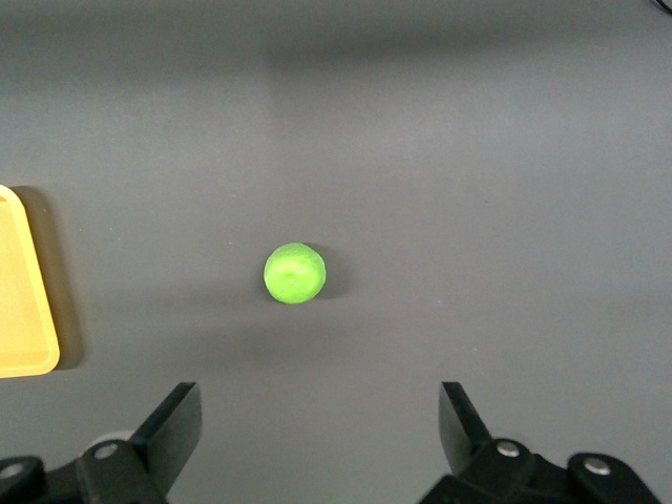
Let's figure out how wide the apple is. 7.6 centimeters
How far is the apple from me, looking through this camera? 47.8 centimeters
